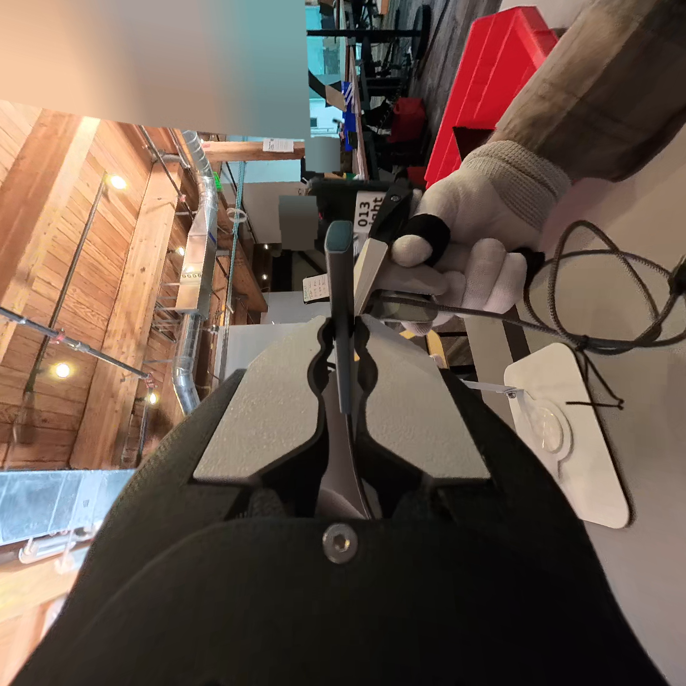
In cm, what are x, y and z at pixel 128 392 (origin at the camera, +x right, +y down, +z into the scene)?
(-211.7, 48.5, 284.0)

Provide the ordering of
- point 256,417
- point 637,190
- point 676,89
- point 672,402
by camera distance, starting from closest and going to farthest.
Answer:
point 256,417 → point 676,89 → point 672,402 → point 637,190

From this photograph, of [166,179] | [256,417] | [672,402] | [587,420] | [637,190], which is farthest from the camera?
[166,179]

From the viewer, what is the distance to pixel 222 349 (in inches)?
192.76

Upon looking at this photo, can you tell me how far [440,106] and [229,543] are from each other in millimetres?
3415

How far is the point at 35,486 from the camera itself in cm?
148.5

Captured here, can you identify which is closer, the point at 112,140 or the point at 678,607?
the point at 678,607

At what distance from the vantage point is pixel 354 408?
390mm

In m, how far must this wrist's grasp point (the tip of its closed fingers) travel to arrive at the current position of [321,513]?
0.286

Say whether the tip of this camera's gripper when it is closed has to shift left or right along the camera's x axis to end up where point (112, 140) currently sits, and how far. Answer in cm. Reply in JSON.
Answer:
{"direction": "left", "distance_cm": 263.1}

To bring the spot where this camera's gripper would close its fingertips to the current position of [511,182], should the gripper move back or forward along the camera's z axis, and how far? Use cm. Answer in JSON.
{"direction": "forward", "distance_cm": 6.4}

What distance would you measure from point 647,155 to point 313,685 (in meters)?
0.319

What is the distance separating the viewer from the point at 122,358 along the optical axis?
9.693 feet

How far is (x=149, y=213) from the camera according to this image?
370.5cm

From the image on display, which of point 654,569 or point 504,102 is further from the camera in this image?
point 504,102

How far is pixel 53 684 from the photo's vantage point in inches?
1.46

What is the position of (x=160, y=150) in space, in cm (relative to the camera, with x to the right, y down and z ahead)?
(-254.5, -268.4, 401.5)

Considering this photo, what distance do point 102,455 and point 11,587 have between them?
1.101 metres

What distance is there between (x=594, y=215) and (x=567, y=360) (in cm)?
18.0

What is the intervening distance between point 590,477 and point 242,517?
1.526 feet

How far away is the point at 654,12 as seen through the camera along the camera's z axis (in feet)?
0.507

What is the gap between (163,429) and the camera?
383.9cm

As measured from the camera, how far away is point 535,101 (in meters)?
0.198

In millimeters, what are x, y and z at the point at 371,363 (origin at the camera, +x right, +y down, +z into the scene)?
(10, 7, 96)

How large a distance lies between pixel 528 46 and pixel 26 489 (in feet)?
7.815

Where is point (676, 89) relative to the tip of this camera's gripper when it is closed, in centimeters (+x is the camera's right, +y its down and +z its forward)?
(19.5, -13.8, 2.6)
